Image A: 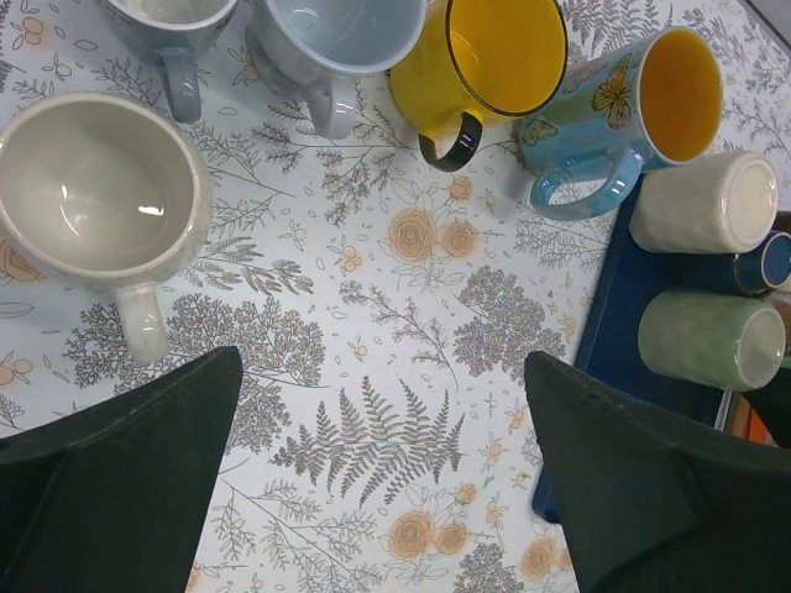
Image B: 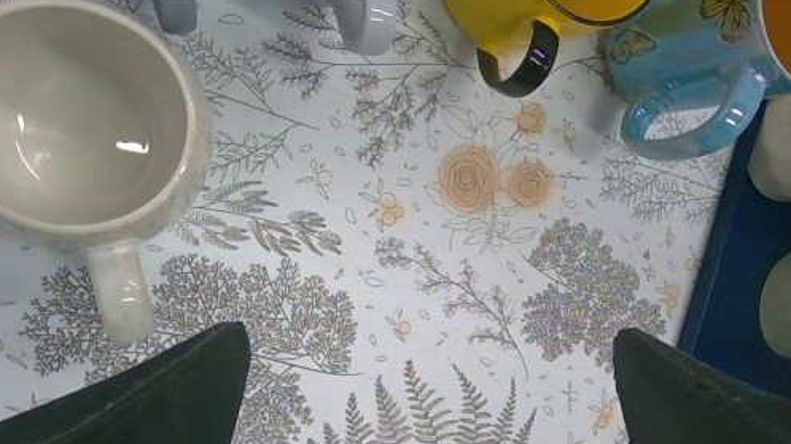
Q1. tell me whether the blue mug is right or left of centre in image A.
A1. Right

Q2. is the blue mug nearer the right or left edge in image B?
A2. Right

